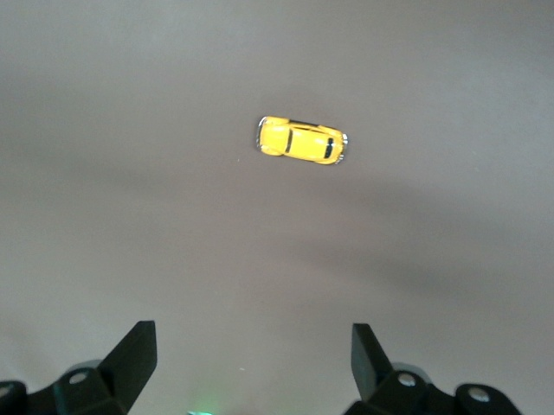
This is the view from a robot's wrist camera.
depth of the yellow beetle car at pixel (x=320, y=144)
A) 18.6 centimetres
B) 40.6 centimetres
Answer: B) 40.6 centimetres
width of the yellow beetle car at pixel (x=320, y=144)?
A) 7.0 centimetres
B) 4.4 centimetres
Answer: B) 4.4 centimetres
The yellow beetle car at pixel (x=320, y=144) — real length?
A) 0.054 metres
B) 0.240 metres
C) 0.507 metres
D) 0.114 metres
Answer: D) 0.114 metres
